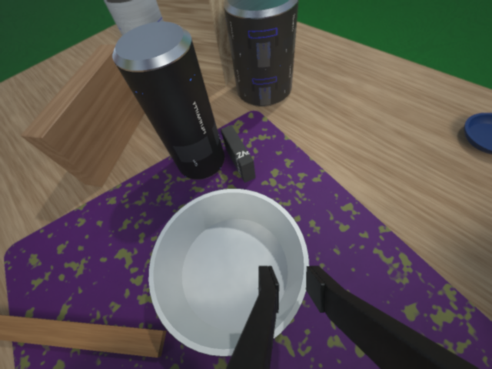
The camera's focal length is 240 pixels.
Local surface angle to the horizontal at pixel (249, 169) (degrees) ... 90
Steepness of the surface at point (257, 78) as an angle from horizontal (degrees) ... 90
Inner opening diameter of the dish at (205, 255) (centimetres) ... 10.8
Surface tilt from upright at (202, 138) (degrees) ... 0
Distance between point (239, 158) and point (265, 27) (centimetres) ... 12.5
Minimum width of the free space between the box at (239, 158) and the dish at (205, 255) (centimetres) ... 3.0
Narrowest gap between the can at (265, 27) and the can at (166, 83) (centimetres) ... 7.6
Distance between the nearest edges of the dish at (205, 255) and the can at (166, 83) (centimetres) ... 4.0
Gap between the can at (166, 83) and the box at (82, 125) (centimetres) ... 7.8
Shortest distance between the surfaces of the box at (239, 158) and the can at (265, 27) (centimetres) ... 6.5
